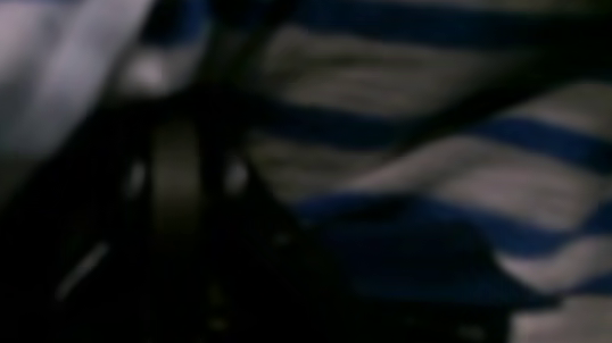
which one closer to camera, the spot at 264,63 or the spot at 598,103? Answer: spot at 264,63
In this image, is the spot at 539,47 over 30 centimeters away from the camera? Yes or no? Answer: no
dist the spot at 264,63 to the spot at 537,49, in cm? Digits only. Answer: 6.6
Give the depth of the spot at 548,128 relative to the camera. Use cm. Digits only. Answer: 15.5
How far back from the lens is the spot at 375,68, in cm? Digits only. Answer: 13.6
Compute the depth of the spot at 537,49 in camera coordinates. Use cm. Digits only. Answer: 15.5
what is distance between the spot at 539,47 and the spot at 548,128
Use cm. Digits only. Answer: 1.9
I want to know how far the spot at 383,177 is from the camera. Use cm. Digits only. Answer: 13.7
